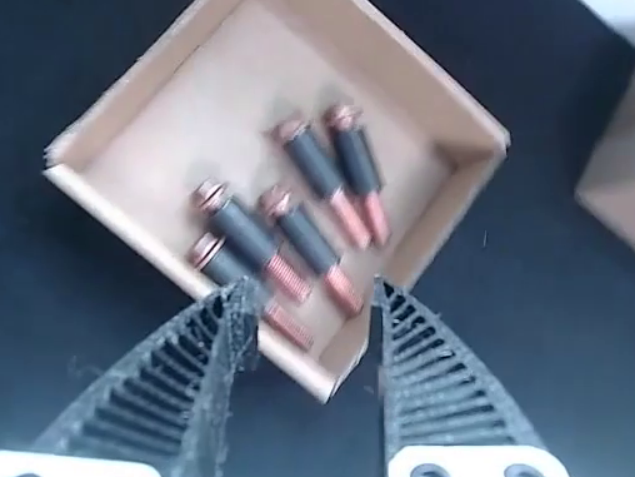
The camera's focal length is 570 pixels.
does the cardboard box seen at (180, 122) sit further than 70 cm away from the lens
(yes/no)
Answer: no
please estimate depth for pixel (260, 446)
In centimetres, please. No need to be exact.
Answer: 30
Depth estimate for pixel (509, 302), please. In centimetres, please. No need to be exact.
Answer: 35
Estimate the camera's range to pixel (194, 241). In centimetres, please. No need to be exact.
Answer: 30
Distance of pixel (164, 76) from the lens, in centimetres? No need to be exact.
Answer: 29
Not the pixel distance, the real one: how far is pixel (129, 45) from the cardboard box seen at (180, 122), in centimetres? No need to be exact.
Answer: 5
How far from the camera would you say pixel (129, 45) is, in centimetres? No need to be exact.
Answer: 30
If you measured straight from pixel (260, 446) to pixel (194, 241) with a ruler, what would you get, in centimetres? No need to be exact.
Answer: 11
